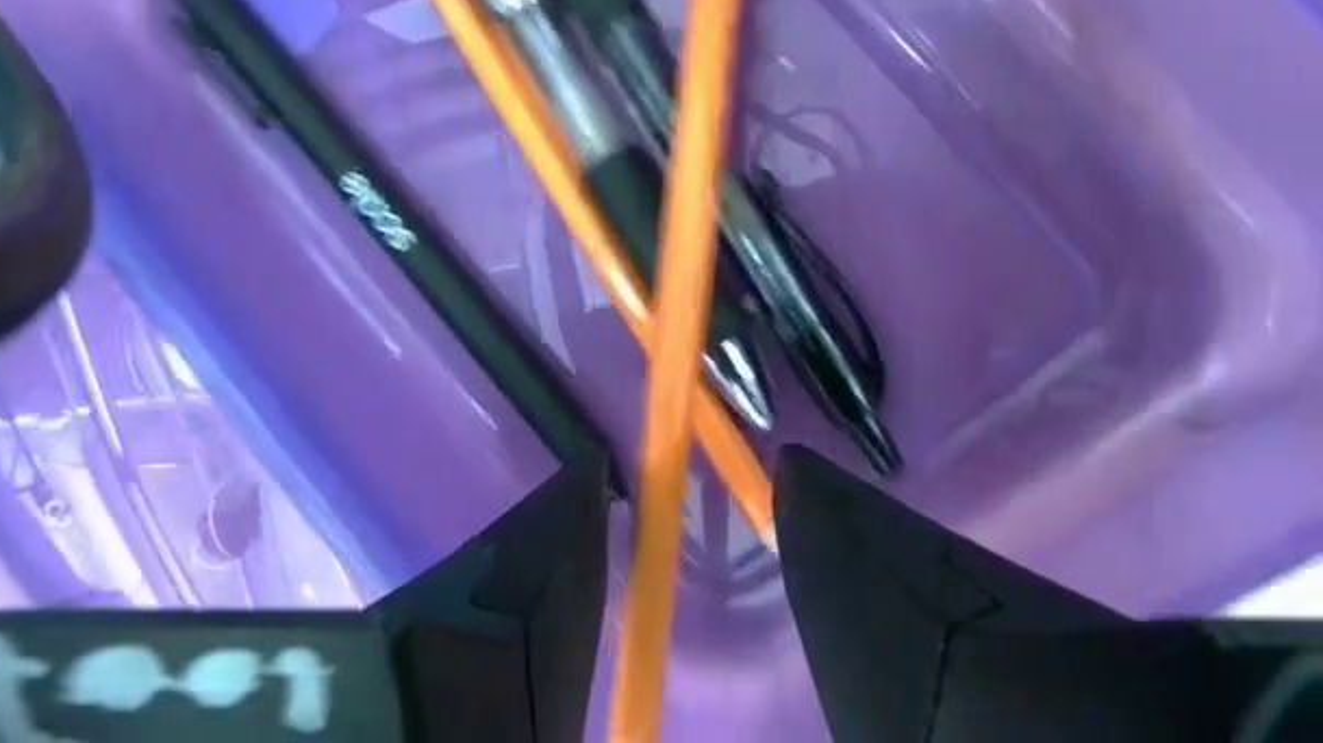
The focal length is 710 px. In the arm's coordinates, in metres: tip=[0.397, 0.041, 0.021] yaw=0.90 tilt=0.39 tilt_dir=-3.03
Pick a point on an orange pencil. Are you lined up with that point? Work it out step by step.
Orange pencil: at (676, 311)
Where the gripper would land: (697, 480)
Offset right in the image ≈ -0.003 m
Offset up in the image ≈ 0.026 m
Image right, in the arm's axes = (cos(yaw), sin(yaw)) = (cos(0.90), sin(0.90)) = (0.622, 0.783)
Image up, in the arm's axes = (-sin(yaw), cos(yaw)) = (-0.783, 0.622)
Move = offset right · image right + offset up · image up = -0.003 · (0.622, 0.783) + 0.026 · (-0.783, 0.622) = (-0.022, 0.014) m
Target = tip + move = (0.397, 0.041) + (-0.022, 0.014) = (0.375, 0.055) m
Length of the move = √((-0.022)² + 0.014²) = 0.026 m
Lined up (within 0.02 m)? 0.026 ≥ 0.02, so no
